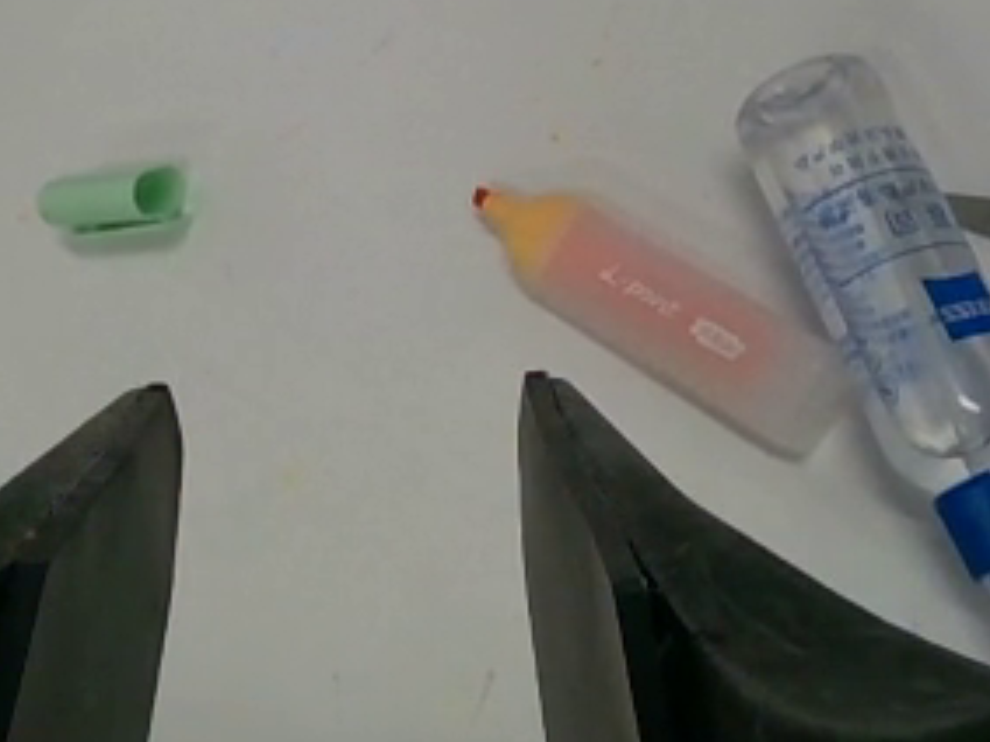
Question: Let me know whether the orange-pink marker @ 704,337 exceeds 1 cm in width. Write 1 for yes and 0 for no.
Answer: 1

